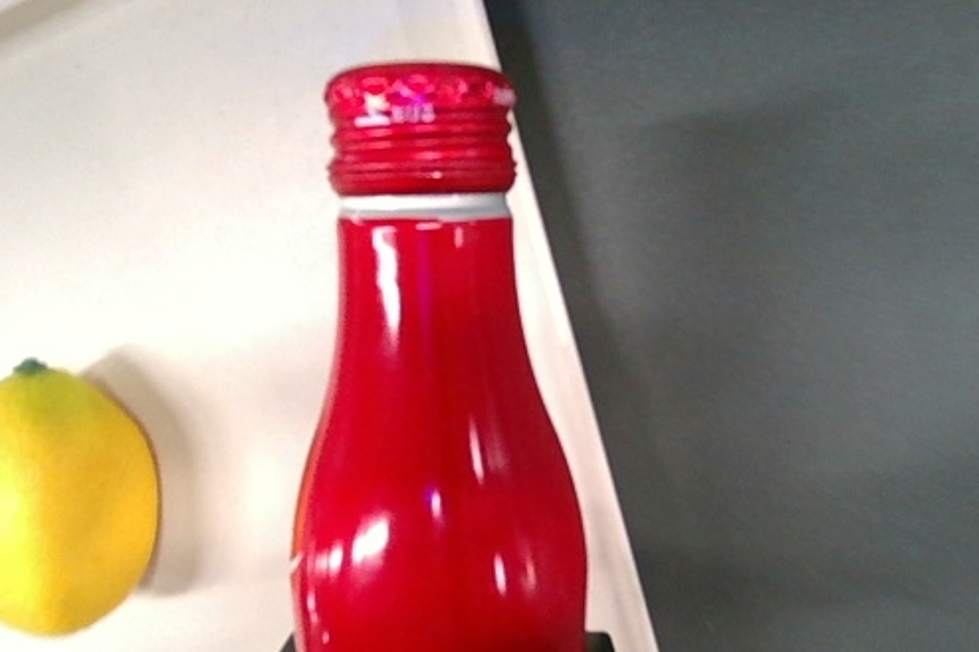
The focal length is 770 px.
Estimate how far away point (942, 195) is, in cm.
17.3
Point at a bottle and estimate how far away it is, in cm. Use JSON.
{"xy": [436, 579], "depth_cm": 10.3}
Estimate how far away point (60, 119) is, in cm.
21.9
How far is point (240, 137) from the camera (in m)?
0.21
